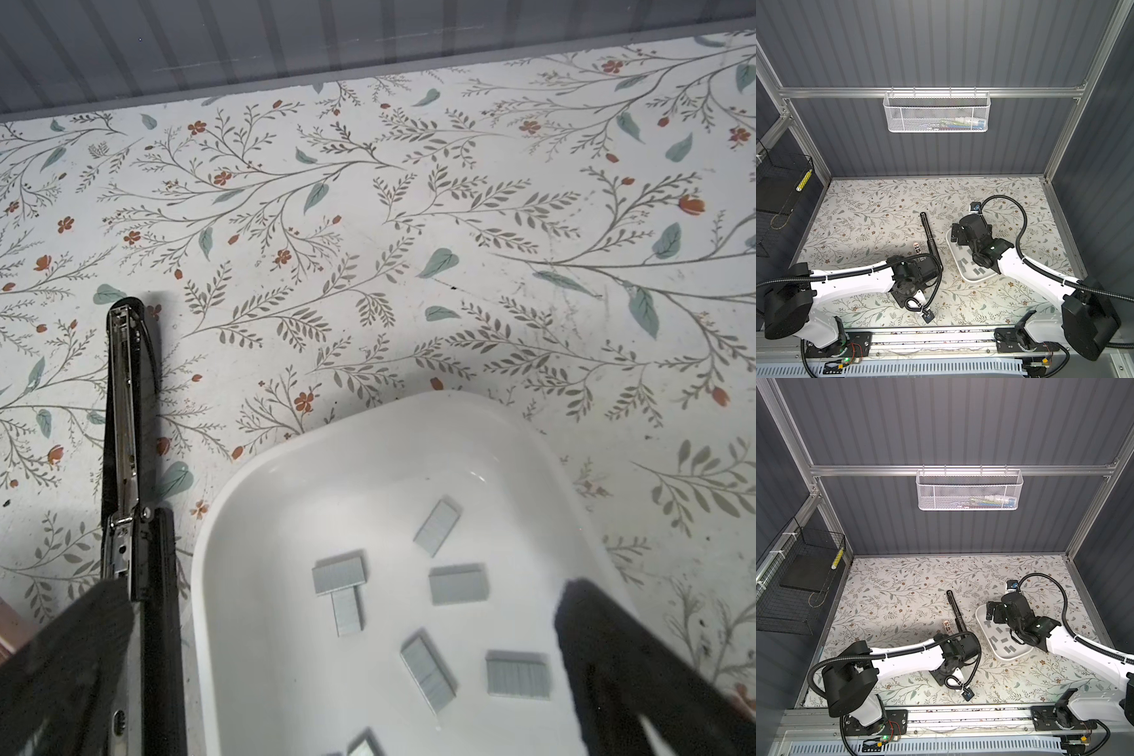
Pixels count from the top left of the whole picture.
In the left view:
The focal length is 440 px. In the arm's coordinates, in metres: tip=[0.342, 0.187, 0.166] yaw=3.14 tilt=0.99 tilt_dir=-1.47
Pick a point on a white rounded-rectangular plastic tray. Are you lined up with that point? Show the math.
White rounded-rectangular plastic tray: at (386, 446)
Going straight down, the gripper lands at: (389, 612)
Gap right in the image ≈ 0.005 m
Gap up in the image ≈ 0.070 m
Image right, in the arm's axes = (cos(yaw), sin(yaw)) = (cos(3.14), sin(3.14)) = (-1.000, 0.002)
Image up, in the arm's axes = (-sin(yaw), cos(yaw)) = (-0.002, -1.000)
Move = gap right × image right + gap up × image up = 0.005 × (-1.000, 0.002) + 0.070 × (-0.002, -1.000) = (-0.005, -0.070) m
New position = tip + move = (0.342, 0.187) + (-0.005, -0.070) = (0.337, 0.117) m
Length of the move = √((-0.005)² + (-0.070)²) = 0.070 m
Lined up (within 0.02 m)? 0.070 ≥ 0.02, so no
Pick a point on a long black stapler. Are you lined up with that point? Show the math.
Long black stapler: at (124, 406)
Going straight down, the gripper lands at: (389, 612)
Gap right in the image ≈ -0.156 m
Gap up in the image ≈ 0.107 m
Image right, in the arm's axes = (cos(yaw), sin(yaw)) = (cos(3.14), sin(3.14)) = (-1.000, 0.002)
Image up, in the arm's axes = (-sin(yaw), cos(yaw)) = (-0.002, -1.000)
Move = gap right × image right + gap up × image up = -0.156 × (-1.000, 0.002) + 0.107 × (-0.002, -1.000) = (0.156, -0.107) m
New position = tip + move = (0.342, 0.187) + (0.156, -0.107) = (0.498, 0.080) m
Length of the move = √(0.156² + (-0.107)²) = 0.189 m
Lined up (within 0.02 m)? 0.189 ≥ 0.02, so no
